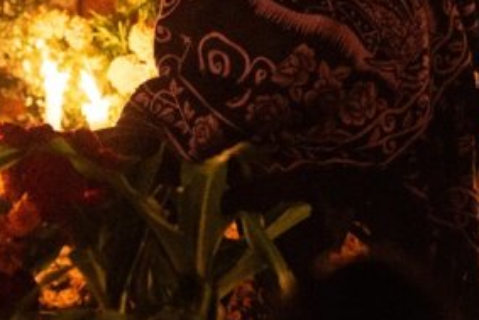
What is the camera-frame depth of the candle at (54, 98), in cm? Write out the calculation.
Edge pixels: (55, 60), (57, 129)
Actual size across the view ≈ 21.7 cm
Size in pixels = sqrt((57 - 55)^2 + (129 - 60)^2) = 69 px
Focal length ≈ 1790 px
Depth = focal length * actual size / size in pixels = 1790 * 21.7 / 69 = 562.9 cm
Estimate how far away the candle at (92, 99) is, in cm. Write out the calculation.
Edge pixels: (87, 70), (93, 129)
Actual size across the view ≈ 18.5 cm
Size in pixels = sqrt((93 - 87)^2 + (129 - 70)^2) = 59 px
Depth = focal length * actual size / size in pixels = 1790 * 18.5 / 59 = 561.3 cm
